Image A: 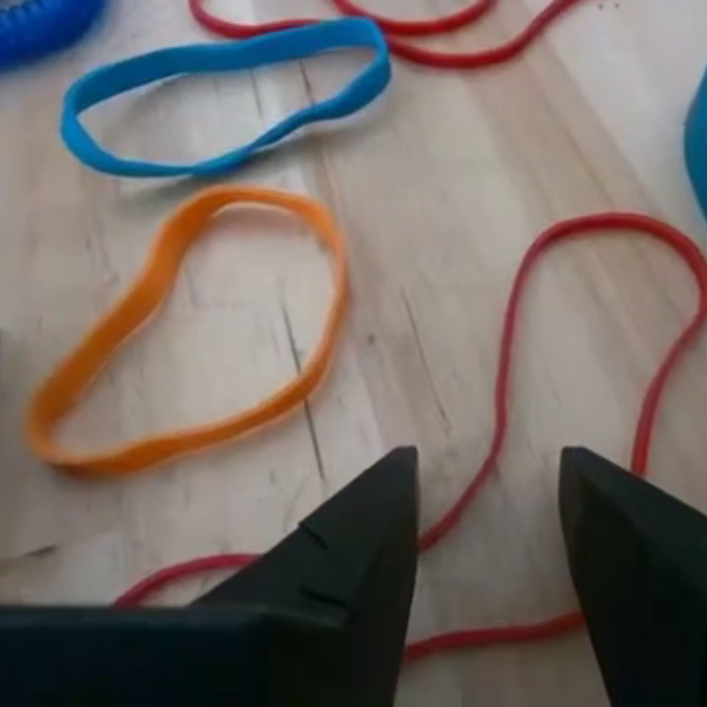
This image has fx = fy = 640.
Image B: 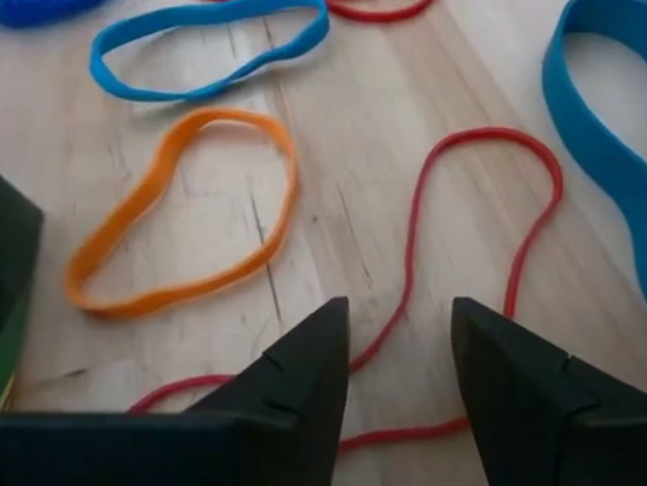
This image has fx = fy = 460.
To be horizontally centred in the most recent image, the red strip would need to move left.
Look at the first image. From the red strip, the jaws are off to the left as seen in the photo.
